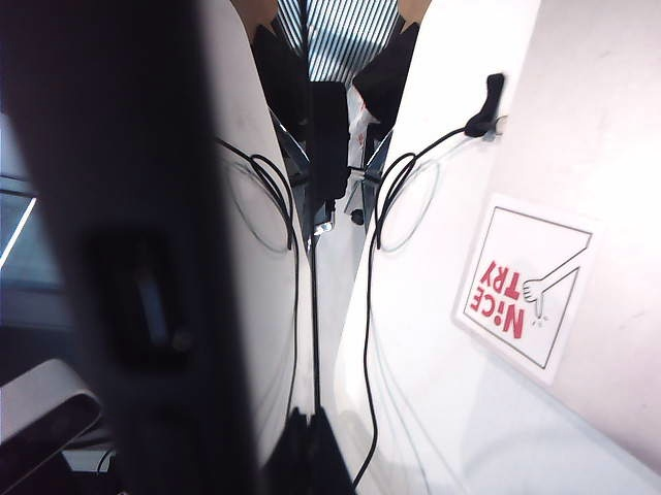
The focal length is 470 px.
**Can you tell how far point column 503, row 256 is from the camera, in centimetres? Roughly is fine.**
30

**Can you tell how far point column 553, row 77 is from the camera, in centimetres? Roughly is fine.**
28

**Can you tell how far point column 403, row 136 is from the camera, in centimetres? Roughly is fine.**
48

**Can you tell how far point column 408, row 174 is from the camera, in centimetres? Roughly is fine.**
46

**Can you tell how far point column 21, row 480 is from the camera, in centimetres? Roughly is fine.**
17

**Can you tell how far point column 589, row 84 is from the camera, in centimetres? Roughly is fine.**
25

